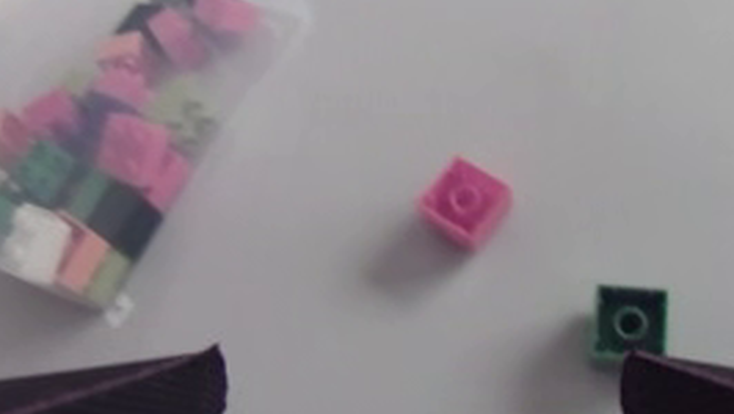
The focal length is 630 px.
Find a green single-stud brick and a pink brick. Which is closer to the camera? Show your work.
Green single-stud brick: pixel (627, 307), depth ≈ 25.2 cm
Pink brick: pixel (467, 200), depth ≈ 29.2 cm
Compare the depths: 25.2 < 29.2
Closer to the camera: green single-stud brick
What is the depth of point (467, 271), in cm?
29.2
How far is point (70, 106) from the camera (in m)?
0.24
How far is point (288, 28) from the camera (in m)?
0.38
